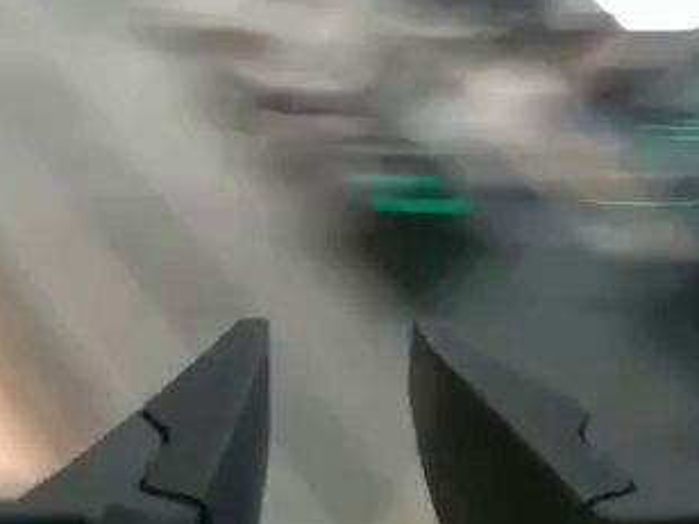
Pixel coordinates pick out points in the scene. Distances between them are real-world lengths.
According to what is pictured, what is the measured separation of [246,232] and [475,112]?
2.537ft

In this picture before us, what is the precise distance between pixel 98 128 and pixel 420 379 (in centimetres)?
235.5

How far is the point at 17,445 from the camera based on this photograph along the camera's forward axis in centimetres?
47.3

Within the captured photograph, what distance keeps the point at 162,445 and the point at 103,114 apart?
239.4 centimetres

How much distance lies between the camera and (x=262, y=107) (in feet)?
7.546

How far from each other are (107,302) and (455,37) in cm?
126.3

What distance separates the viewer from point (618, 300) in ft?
7.113

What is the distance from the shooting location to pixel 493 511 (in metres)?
0.080

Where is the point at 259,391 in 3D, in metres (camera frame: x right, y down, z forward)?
(-0.010, 0.014, 0.083)

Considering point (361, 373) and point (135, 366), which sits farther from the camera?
point (361, 373)

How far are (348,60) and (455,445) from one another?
225.0 centimetres

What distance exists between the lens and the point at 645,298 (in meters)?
2.154

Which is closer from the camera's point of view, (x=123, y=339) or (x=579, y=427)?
(x=579, y=427)

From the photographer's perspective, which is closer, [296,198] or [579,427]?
[579,427]

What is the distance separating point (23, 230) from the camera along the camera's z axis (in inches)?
80.67

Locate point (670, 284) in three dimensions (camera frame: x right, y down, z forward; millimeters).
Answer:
(871, 59, 2136)

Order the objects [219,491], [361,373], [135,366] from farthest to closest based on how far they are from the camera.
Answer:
[361,373], [135,366], [219,491]

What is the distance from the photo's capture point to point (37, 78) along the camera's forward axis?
88.97 inches

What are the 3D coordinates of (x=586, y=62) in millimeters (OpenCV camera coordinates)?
(650, -555, 2103)

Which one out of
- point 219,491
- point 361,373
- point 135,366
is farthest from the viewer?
point 361,373

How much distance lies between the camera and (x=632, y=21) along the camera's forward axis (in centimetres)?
206.6

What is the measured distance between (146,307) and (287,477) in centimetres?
62.3

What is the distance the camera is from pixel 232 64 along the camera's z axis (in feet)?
7.563
